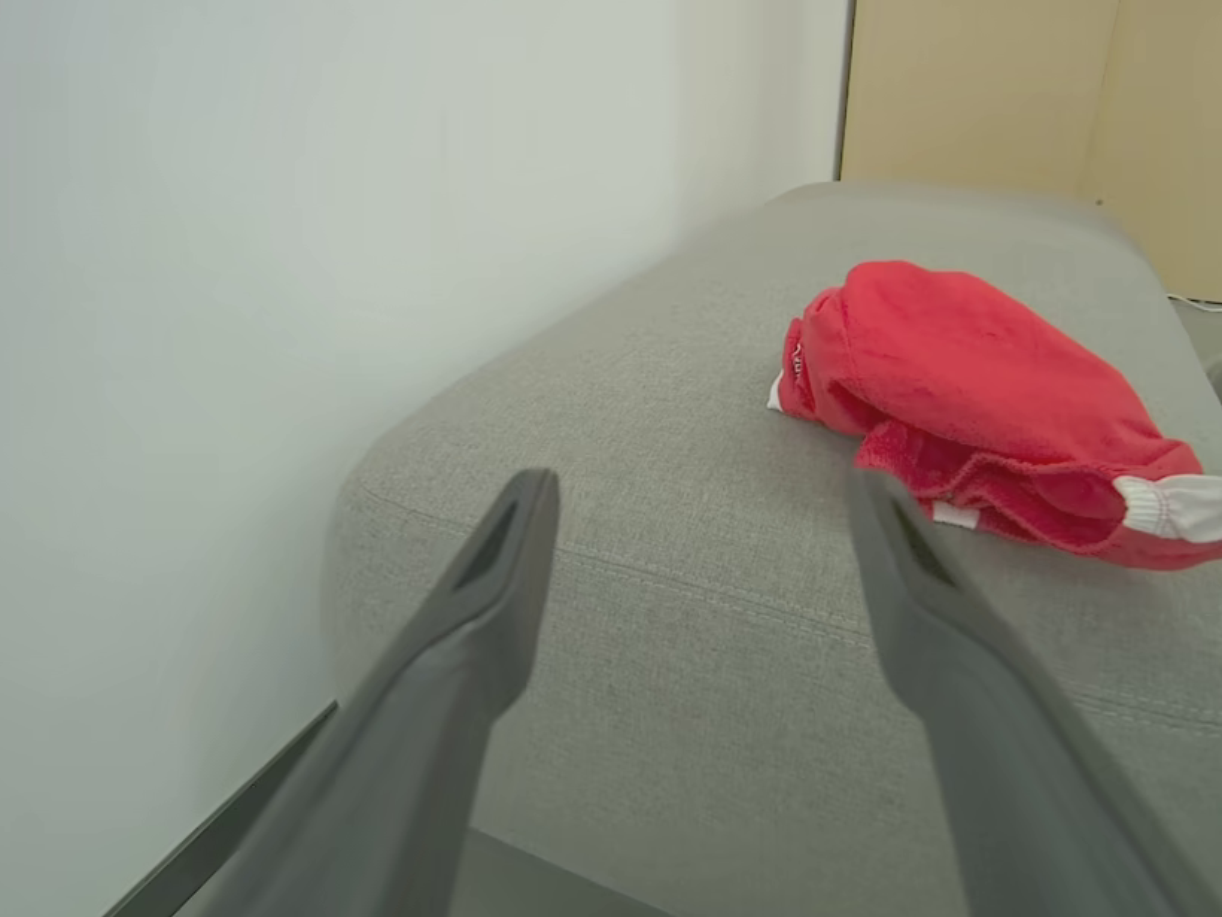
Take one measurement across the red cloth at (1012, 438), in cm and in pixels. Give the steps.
Actual size ≈ 8.7 cm
Edges: (972, 507), (1072, 340)
Size in pixels = sqrt((1072 - 972)^2 + (507 - 340)^2) = 195 px
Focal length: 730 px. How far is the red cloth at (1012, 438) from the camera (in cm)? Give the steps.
Depth = focal length * actual size / size in pixels = 730 * 8.7 / 195 = 32.6 cm
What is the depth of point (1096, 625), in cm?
29.4
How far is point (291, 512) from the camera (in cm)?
52.7
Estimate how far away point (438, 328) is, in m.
0.627
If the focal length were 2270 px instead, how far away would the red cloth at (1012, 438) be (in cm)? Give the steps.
Depth = focal length * actual size / size in pixels = 2270 * 8.7 / 195 = 101.3 cm
